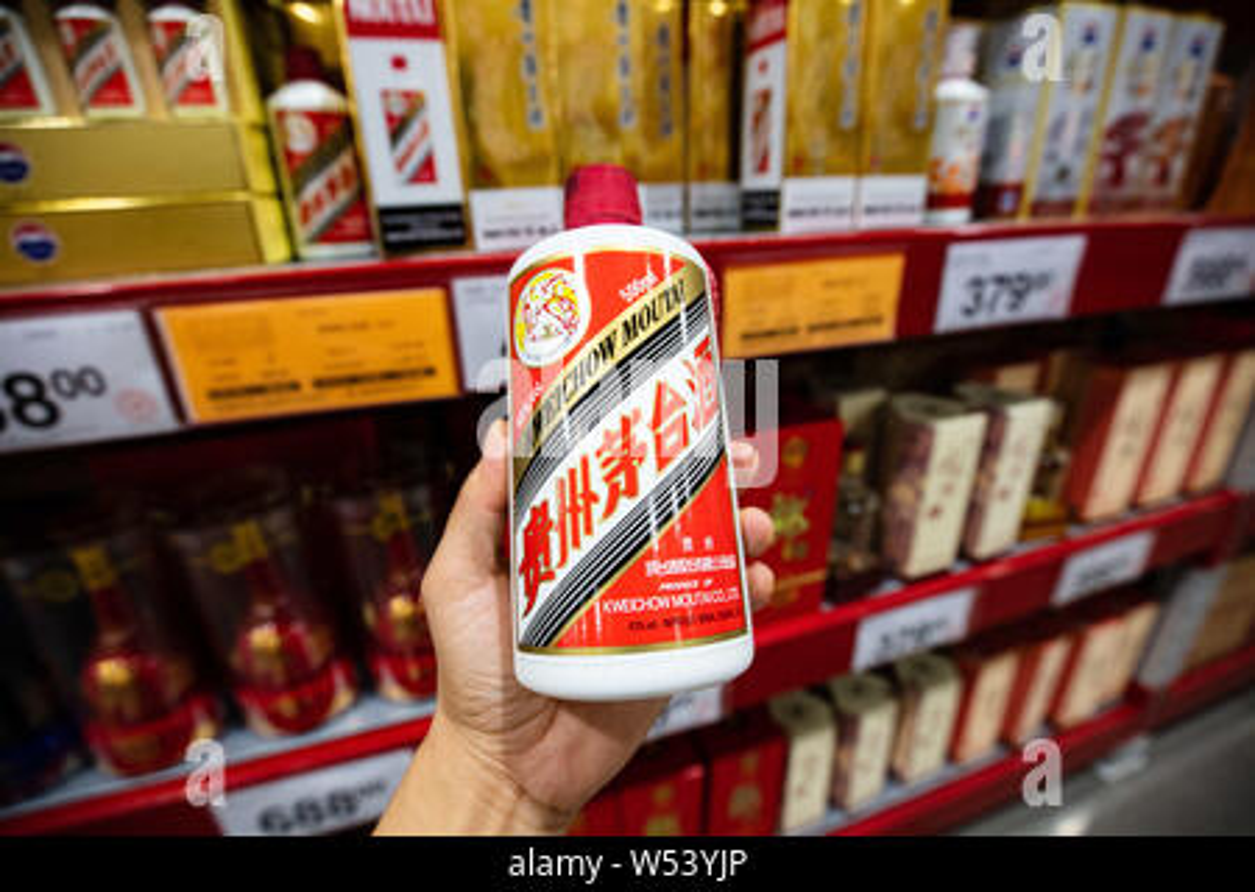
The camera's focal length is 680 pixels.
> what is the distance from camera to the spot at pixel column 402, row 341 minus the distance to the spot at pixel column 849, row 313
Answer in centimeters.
-5.8 centimetres
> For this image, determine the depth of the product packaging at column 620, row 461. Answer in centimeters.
24.9 centimetres
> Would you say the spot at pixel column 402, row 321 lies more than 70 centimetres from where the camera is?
No
